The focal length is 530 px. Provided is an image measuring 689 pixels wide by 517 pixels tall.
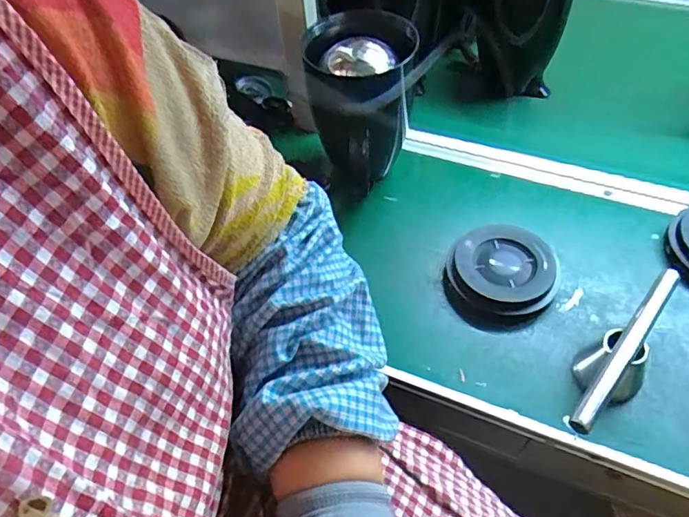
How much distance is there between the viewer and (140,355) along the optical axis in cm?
23.8

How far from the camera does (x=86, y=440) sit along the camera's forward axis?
0.699 feet

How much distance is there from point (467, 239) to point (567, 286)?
0.122 m

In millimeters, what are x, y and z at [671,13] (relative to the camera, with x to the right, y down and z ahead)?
(577, -432, 935)

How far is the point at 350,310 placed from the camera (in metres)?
0.353

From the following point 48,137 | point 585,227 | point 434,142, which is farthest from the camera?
point 434,142

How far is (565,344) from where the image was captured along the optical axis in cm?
55.0

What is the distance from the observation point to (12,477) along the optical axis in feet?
0.564

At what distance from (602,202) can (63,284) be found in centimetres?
63.2

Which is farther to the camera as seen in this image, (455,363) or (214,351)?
(455,363)

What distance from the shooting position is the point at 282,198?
0.345 m

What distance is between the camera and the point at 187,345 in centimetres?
26.3

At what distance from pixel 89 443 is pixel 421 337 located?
0.390 m

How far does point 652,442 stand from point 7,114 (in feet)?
1.787

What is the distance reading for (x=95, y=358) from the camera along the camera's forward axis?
0.721 ft

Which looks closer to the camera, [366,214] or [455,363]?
[455,363]

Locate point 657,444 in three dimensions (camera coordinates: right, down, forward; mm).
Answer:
(285, 169, 483)

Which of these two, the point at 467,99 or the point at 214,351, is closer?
the point at 214,351

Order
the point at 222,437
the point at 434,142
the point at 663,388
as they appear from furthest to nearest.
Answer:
the point at 434,142
the point at 663,388
the point at 222,437

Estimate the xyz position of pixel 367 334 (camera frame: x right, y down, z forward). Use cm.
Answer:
(1.6, 5.1, 35.3)

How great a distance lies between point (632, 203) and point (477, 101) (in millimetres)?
350

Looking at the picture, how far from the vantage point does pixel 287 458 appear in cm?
29.9

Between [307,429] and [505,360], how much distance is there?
0.981 ft
